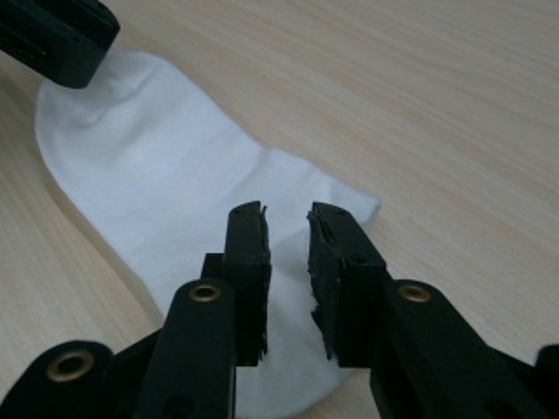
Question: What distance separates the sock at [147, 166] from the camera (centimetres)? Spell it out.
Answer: seventeen centimetres

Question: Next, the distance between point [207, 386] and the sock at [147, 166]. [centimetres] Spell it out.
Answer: fourteen centimetres

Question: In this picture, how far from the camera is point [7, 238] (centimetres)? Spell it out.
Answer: sixteen centimetres

